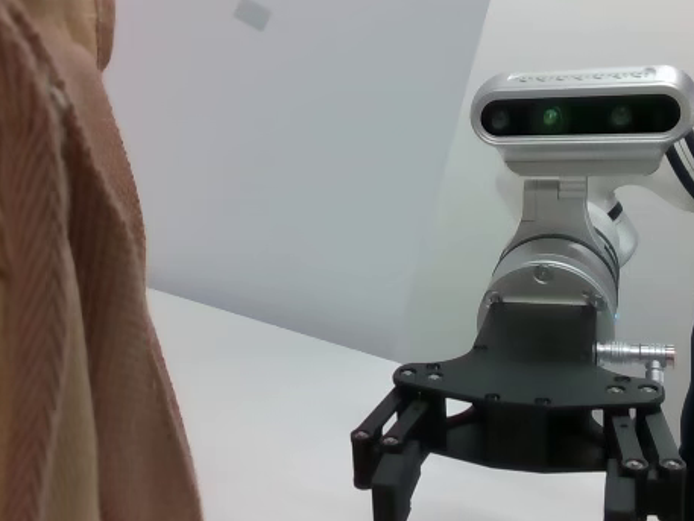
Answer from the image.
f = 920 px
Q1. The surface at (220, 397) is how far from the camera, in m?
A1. Roughly 0.648 m from the viewpoint.

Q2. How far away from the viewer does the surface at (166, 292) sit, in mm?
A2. Roughly 932 mm from the viewpoint.

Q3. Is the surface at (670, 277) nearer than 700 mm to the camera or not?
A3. No

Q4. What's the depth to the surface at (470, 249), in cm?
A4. 154.3 cm, roughly.

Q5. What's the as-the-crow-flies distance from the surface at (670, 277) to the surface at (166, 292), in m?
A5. The distance is about 0.961 m.

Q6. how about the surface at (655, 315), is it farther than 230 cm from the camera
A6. No

